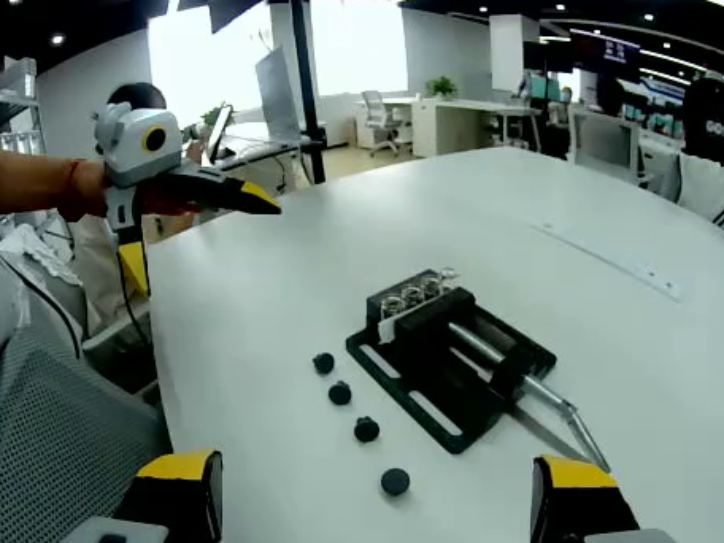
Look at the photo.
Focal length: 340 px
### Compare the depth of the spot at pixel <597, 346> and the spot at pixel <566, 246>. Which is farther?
spot at pixel <566, 246>

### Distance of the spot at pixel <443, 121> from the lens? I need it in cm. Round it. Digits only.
350

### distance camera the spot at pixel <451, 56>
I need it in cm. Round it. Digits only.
479

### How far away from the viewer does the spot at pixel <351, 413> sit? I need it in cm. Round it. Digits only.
25

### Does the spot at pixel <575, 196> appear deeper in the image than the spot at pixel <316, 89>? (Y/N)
N.

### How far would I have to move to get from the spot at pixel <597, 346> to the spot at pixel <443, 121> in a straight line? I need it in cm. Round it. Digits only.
376

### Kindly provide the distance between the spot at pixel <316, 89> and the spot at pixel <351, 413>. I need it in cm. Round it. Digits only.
487

